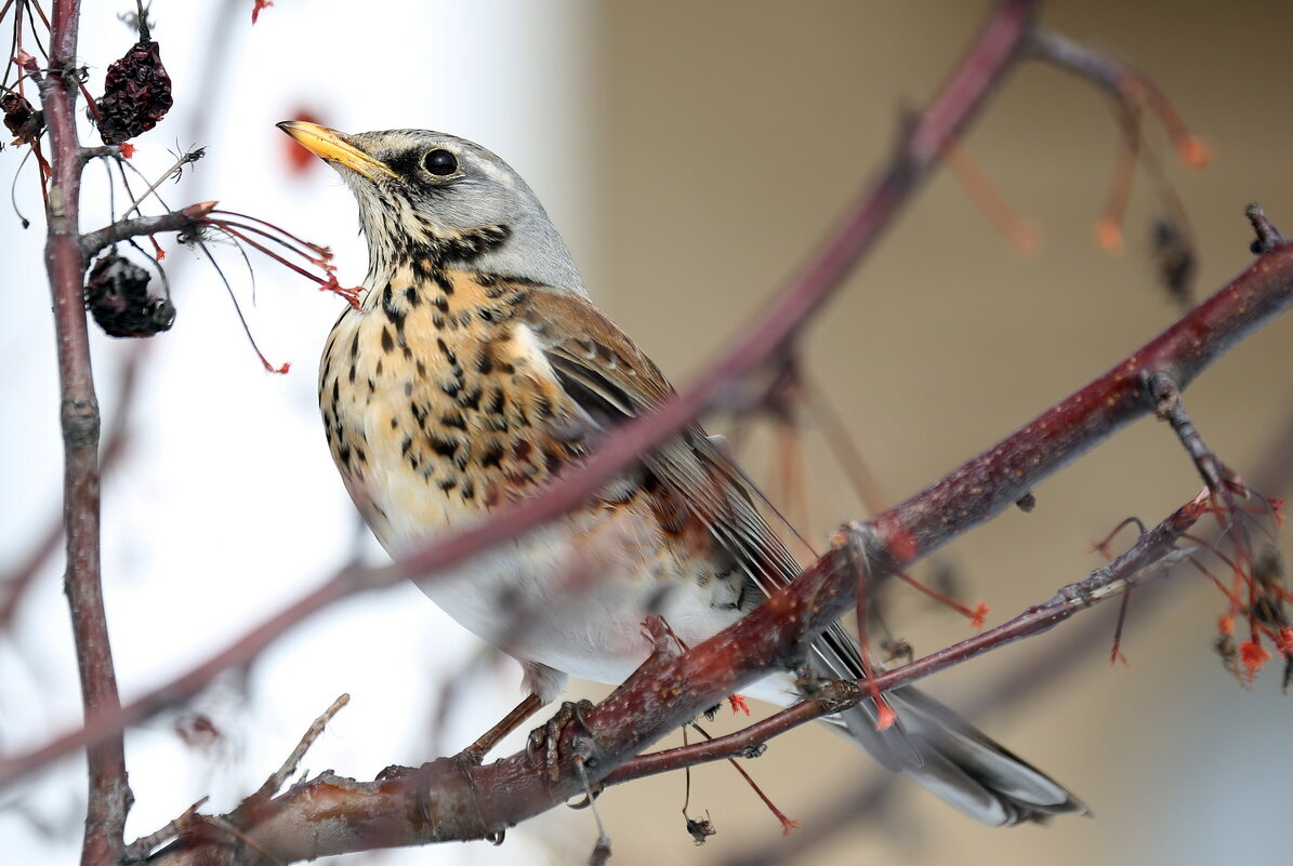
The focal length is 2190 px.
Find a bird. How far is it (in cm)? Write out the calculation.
Pixel: (524, 417)
Edges: (285, 127), (995, 825)
Size in pixels = sqrt((995 - 285)**2 + (825 - 127)**2) = 996 px
Physical size ~ 23.5 cm
Depth = focal length * physical size / size in pixels = 2190 * 23.5 / 996 = 51.7 cm
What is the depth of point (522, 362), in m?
0.514
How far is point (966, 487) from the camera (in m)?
0.355
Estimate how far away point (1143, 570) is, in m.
0.350
